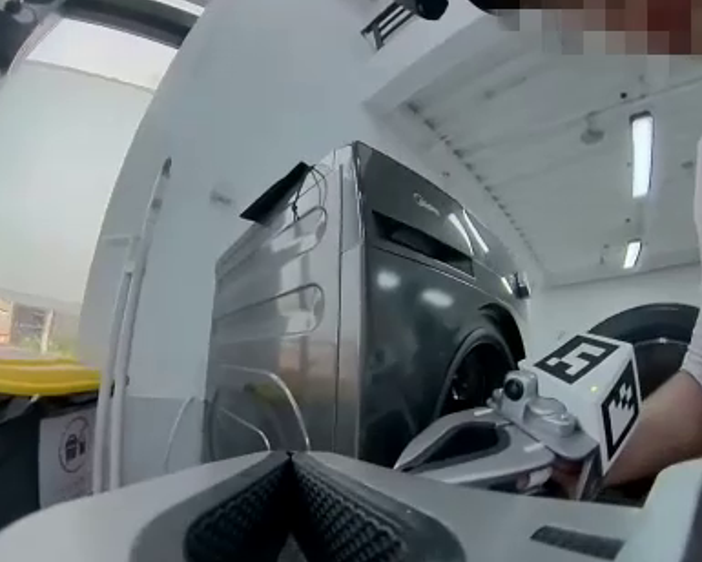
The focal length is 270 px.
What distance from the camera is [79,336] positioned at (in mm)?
486

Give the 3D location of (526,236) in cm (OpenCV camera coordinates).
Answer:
(267.9, -72.0, 404.1)

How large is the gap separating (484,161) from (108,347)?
128.37 inches

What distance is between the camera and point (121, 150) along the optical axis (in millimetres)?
893

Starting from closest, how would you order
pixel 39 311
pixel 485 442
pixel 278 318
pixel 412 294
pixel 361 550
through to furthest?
pixel 361 550, pixel 485 442, pixel 412 294, pixel 278 318, pixel 39 311

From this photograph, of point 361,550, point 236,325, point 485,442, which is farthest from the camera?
point 236,325

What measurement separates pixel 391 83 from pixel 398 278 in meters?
1.926

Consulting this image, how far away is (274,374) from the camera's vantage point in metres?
0.311

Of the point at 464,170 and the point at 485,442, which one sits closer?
the point at 485,442

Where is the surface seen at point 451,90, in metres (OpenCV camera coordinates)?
(0.825, -1.492, 1.988)

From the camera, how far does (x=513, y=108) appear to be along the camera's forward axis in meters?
2.062

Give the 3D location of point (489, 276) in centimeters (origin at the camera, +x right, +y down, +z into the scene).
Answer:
(21.8, -1.0, 42.7)

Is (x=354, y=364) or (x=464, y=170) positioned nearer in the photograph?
(x=354, y=364)

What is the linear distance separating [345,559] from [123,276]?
1.594 feet

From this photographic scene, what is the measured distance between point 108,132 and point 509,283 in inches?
60.88

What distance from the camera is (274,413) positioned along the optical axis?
293mm

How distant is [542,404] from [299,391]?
21.8 centimetres

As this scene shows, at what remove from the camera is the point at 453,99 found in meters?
2.066

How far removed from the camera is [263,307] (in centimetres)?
36.8

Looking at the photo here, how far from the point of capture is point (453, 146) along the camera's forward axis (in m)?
2.576

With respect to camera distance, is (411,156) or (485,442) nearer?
(485,442)

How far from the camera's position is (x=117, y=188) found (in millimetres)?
644

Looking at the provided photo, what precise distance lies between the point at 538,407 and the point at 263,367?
0.301m
